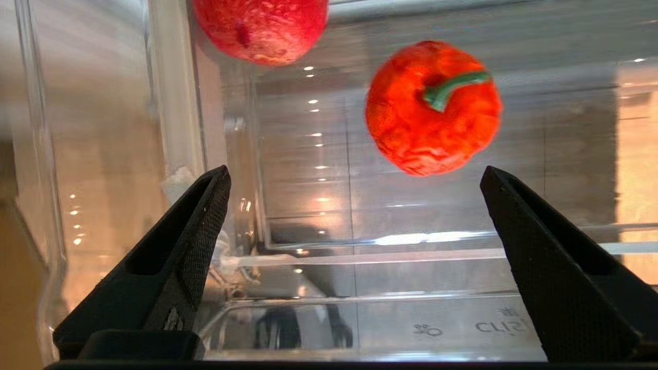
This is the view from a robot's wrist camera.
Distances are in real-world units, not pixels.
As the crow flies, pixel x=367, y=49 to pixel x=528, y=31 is 13.5 cm.
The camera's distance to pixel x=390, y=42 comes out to 29.0 cm.
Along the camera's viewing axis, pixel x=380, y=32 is 29.1 cm out.
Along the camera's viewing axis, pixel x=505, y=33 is 27.8 cm out.
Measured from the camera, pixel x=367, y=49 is 29.5 cm away.
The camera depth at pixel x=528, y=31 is 27.6 cm.
